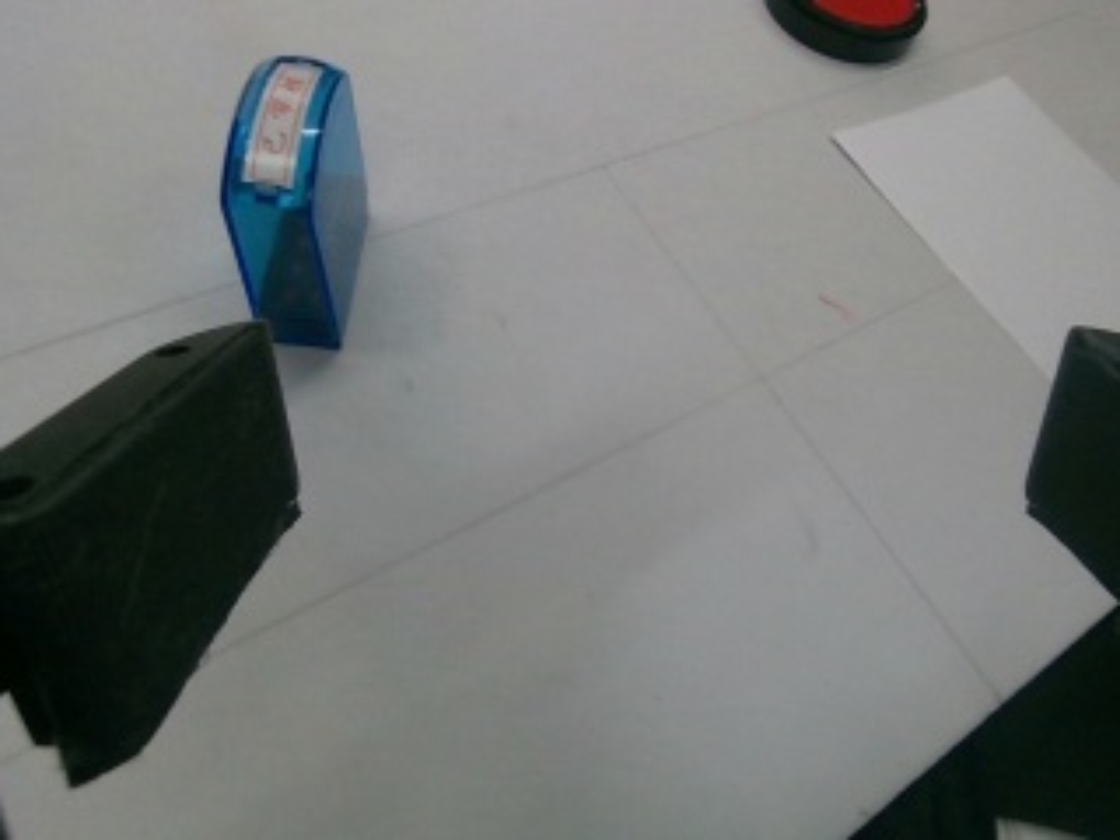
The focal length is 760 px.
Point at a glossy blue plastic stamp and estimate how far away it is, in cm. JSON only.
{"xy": [292, 166], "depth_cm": 16.0}
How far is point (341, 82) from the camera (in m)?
0.176
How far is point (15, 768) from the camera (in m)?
0.146
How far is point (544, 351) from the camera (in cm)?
21.6
